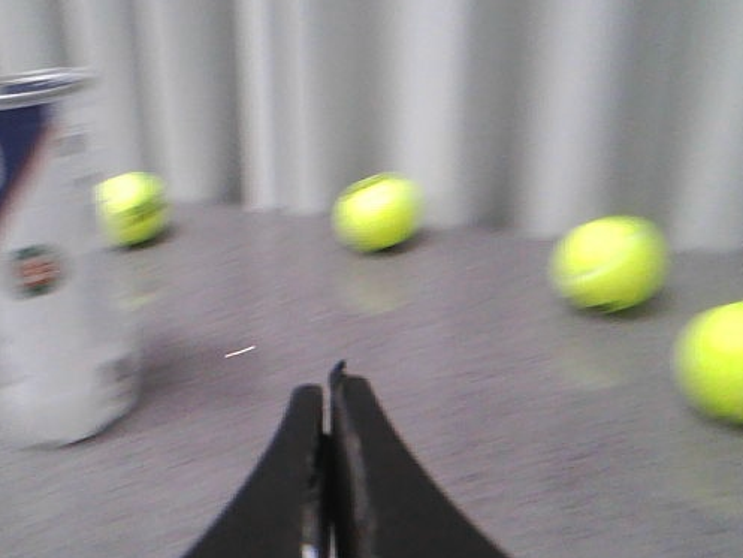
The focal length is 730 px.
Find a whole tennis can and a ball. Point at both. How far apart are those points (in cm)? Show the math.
Whole tennis can: pixel (59, 347), depth ≈ 41.2 cm
Ball: pixel (739, 349), depth ≈ 40.2 cm
Offset in the image plane ≈ 37.2 cm
Depth offset = 41.2 − 40.2 = 1.0 cm
Total distance = √(offset in the image plane² + depth offset²) = √(37.2² + 1.0²) = 37.2 cm
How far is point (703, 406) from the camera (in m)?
0.441
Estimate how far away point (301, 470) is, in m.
0.086
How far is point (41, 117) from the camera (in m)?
0.360
